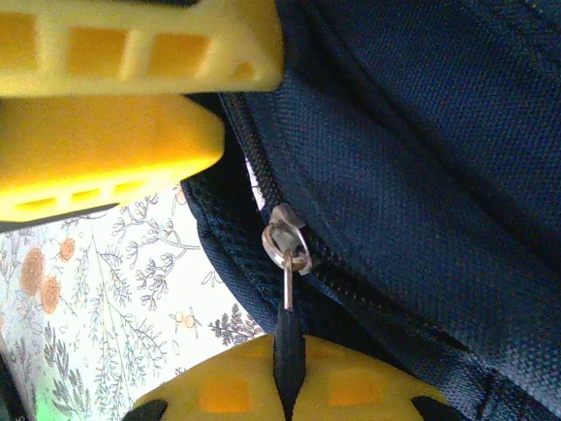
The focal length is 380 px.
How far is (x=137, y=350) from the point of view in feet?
0.751

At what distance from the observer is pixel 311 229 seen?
3.18 inches

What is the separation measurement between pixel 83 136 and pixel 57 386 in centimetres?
25.7

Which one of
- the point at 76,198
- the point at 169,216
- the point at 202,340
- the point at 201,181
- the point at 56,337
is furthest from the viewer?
the point at 56,337

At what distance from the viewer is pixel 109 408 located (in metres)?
0.234

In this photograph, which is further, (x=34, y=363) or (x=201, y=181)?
(x=34, y=363)

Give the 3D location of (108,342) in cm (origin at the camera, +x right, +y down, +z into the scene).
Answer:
(-11.3, 8.6, 24.6)

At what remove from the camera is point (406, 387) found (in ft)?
0.215

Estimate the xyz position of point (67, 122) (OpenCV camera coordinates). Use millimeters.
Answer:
(-51, -21, 90)

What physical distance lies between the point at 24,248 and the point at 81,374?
0.146 metres

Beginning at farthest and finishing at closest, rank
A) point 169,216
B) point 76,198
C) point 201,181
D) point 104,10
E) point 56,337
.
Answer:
point 56,337
point 169,216
point 201,181
point 76,198
point 104,10

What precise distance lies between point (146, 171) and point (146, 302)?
0.156m

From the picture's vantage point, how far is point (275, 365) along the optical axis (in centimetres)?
7.4

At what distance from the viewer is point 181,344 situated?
0.685 ft

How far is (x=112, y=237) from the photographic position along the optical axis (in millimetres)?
263

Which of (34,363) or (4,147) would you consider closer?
(4,147)

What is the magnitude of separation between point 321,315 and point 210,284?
0.125m

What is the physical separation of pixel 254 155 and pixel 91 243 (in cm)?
23.6

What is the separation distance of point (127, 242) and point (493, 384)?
231 millimetres

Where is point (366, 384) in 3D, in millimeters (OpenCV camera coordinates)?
(16, 32, 69)

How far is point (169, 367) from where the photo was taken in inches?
8.33

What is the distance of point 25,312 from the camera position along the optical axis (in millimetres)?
317

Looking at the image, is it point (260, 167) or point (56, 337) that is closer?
point (260, 167)
